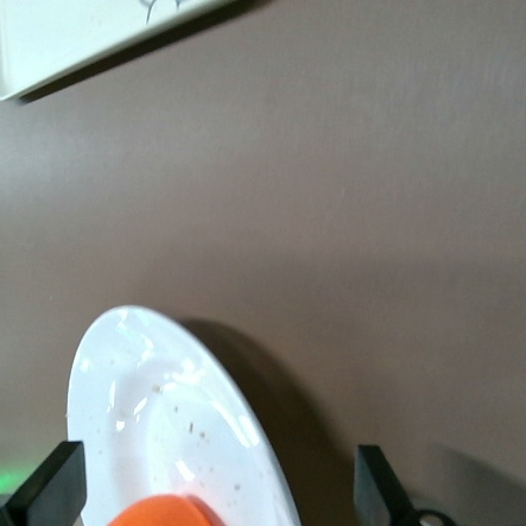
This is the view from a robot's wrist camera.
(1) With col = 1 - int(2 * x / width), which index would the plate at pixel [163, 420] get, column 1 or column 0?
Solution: column 1
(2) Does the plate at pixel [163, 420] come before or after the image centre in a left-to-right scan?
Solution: before
